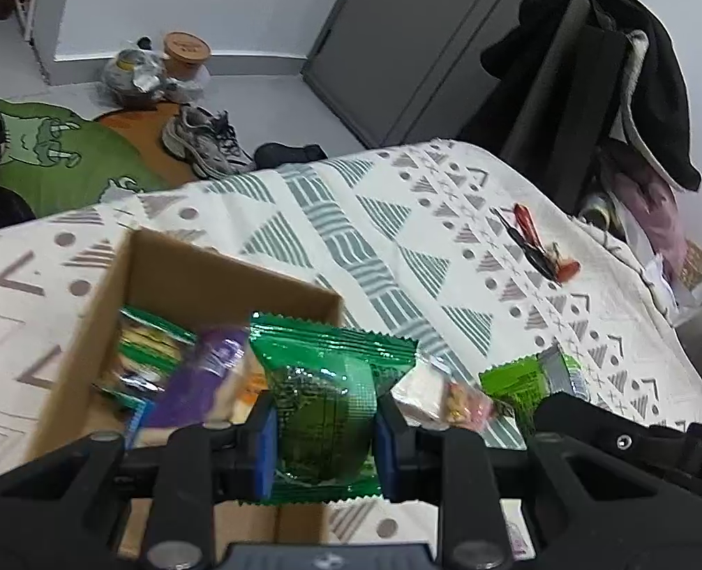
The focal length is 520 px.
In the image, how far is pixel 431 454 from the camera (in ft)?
0.340

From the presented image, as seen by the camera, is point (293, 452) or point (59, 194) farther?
point (59, 194)

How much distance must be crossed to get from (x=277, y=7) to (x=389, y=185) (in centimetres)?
113.1

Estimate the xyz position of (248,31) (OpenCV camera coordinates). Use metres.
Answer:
(-0.312, -0.789, 1.463)

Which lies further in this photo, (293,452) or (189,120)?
(189,120)

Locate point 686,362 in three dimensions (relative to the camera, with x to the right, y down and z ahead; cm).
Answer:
(54.2, 12.5, 70.6)

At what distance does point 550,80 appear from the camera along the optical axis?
823mm

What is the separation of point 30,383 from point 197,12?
1.311 m

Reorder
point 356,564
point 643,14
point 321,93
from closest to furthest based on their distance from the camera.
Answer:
point 356,564
point 643,14
point 321,93

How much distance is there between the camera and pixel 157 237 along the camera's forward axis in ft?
1.061

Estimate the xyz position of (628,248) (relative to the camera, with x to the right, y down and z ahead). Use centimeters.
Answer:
(46.6, -5.9, 78.4)

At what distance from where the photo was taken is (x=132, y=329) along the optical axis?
1.132 feet

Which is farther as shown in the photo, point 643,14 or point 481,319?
point 643,14

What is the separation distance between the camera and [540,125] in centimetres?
86.6

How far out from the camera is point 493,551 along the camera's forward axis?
0.062 metres

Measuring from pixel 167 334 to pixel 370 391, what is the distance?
0.259 meters

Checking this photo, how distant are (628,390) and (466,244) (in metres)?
0.295

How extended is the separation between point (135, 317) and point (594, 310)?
613 millimetres

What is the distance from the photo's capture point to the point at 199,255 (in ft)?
1.088

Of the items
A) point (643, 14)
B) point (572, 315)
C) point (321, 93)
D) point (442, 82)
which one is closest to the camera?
point (572, 315)

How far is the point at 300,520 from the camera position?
0.275 metres

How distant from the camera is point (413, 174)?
686 millimetres

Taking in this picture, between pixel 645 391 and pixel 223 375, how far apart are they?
0.578 m
